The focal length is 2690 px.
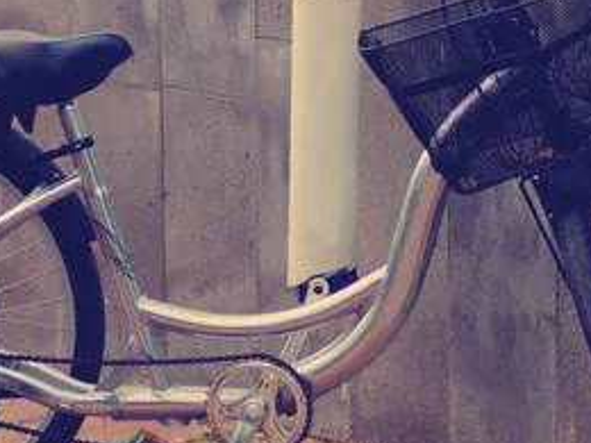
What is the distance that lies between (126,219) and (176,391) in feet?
6.15

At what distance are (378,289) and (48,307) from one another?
1.51m

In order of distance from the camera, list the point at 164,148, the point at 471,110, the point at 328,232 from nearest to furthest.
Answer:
1. the point at 471,110
2. the point at 328,232
3. the point at 164,148

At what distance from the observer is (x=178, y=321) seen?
5375mm

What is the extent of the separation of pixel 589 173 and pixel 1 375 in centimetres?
123

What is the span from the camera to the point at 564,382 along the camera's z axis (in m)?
6.05

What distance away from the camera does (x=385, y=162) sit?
6419mm

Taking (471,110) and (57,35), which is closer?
(471,110)

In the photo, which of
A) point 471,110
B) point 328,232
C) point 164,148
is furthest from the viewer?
point 164,148

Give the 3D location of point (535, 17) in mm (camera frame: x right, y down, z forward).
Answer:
(419, -358, 4732)

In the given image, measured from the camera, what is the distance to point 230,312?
22.5 feet

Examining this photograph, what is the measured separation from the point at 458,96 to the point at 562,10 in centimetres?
25

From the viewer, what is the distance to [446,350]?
633 cm

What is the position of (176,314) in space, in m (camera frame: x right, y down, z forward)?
(-0.24, 0.19, 5.39)

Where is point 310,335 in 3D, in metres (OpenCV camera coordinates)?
(0.03, 0.24, 5.65)

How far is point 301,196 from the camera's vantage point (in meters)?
5.96

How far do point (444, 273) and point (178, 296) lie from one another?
0.96 metres

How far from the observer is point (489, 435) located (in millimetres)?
6256

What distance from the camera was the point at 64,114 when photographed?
5.31 m

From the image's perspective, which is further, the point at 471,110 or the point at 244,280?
the point at 244,280

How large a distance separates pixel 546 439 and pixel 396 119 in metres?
0.84

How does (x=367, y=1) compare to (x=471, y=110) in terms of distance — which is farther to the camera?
(x=367, y=1)

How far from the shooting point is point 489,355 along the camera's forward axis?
622cm
